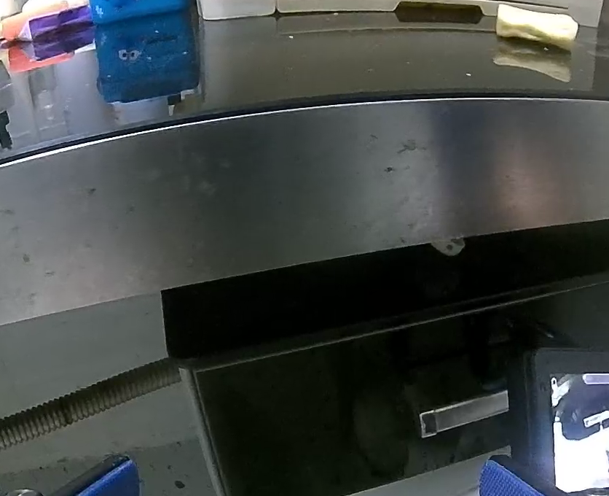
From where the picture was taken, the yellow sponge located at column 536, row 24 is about 31.0 centimeters away.
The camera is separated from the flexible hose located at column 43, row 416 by 60.5 centimeters.
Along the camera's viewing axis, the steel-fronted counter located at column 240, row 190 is 20.8 centimeters out.
